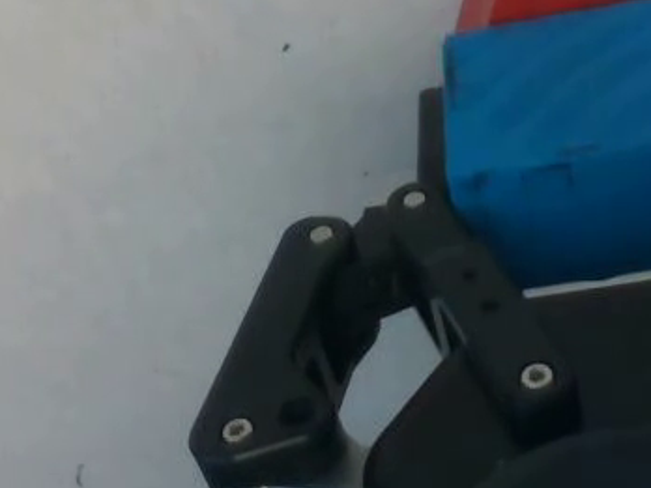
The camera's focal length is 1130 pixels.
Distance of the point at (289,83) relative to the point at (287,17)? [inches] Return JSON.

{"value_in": 0.8}

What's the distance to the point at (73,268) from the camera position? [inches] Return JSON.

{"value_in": 15.0}

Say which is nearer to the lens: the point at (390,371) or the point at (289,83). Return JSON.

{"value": "point at (289,83)"}

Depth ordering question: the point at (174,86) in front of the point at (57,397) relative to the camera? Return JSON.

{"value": true}

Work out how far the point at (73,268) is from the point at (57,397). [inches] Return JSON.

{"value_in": 2.7}

